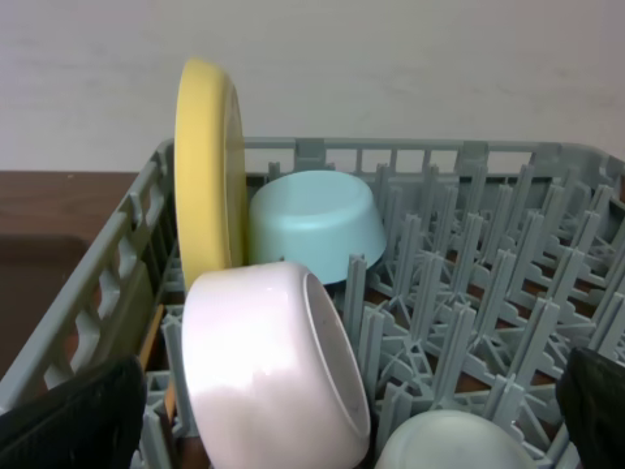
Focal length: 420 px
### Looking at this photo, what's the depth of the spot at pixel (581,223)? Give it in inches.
Estimated at 16.1in.

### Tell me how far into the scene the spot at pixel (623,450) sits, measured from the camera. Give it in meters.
The camera is 0.074m from the spot at pixel (623,450).

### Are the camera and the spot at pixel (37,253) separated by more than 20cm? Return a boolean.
true

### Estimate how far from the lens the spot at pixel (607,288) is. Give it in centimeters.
Approximately 35.3cm.

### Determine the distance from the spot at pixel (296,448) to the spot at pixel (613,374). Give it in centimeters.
Around 11.9cm, point to point.

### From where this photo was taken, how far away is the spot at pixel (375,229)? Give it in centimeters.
Around 32.6cm.

